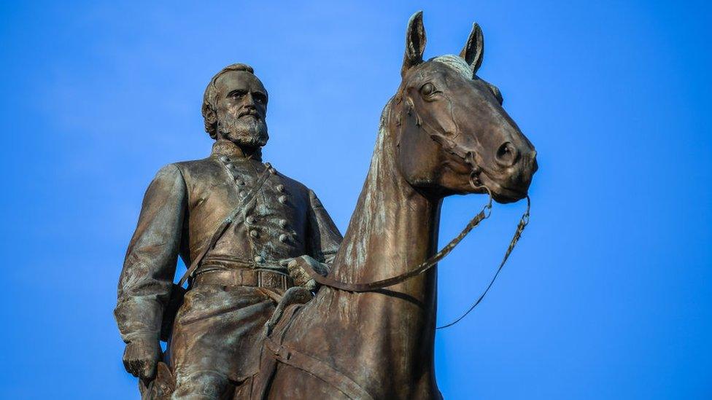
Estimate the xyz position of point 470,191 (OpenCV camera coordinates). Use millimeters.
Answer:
(804, -61, 8641)

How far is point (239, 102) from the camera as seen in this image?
40.5 feet

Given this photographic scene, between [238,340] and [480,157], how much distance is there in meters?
2.96

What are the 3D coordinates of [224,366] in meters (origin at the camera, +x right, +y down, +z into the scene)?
(-1.08, 1.36, 10.09)

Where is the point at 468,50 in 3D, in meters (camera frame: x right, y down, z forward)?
(0.90, -1.20, 9.88)

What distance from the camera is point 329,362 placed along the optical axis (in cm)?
891

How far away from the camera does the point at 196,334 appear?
10.4m

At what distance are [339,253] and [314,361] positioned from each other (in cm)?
92

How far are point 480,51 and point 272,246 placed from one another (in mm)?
2810

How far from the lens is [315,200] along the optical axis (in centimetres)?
1241

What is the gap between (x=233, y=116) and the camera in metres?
12.3

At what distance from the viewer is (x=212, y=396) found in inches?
389

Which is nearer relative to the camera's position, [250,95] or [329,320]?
[329,320]

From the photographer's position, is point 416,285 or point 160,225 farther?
point 160,225

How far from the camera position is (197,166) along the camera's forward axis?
11.8 metres

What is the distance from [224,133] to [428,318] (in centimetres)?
413

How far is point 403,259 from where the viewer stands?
8914 millimetres

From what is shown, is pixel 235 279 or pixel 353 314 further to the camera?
pixel 235 279

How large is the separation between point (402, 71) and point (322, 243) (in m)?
3.01

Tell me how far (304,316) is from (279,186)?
261cm

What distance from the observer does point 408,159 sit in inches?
352
